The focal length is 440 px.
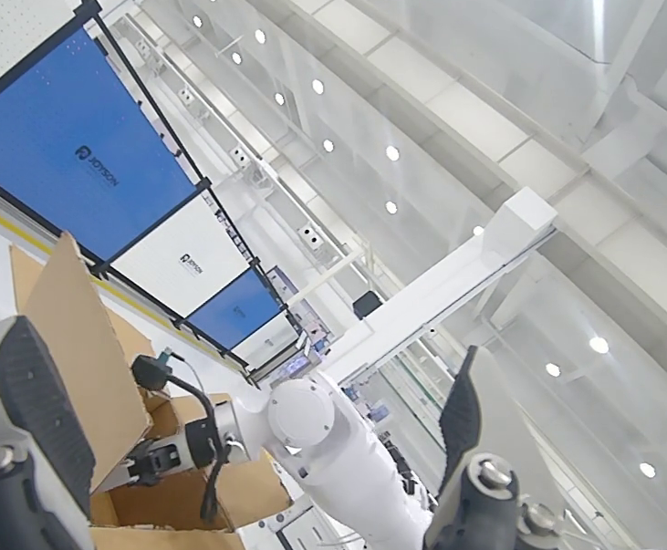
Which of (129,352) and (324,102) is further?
(324,102)

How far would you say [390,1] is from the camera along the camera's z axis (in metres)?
9.528

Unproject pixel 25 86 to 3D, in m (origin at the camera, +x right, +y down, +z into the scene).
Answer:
(-1.568, -0.991, 2.072)

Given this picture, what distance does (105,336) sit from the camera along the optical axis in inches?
11.90

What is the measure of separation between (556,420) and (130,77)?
1023.4cm

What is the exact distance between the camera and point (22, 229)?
8.299 feet

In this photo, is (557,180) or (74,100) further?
(557,180)

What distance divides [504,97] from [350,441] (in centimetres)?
968.0

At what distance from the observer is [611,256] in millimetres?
7689

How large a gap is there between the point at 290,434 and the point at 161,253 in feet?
11.537

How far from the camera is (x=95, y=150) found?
258.3 centimetres

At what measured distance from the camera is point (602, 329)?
8.583 metres

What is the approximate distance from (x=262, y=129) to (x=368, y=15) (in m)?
3.164

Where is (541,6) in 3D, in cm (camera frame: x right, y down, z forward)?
(333.2, -434.0, 799.5)

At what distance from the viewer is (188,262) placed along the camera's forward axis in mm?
3972

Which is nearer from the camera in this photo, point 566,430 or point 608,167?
point 608,167

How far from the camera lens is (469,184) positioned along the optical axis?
9.349 meters
